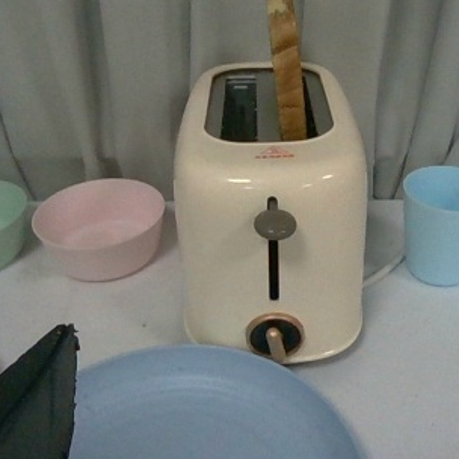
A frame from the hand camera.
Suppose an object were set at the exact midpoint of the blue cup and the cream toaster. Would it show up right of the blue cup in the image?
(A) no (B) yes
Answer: A
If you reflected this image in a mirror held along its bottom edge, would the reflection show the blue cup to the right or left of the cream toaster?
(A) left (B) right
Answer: B
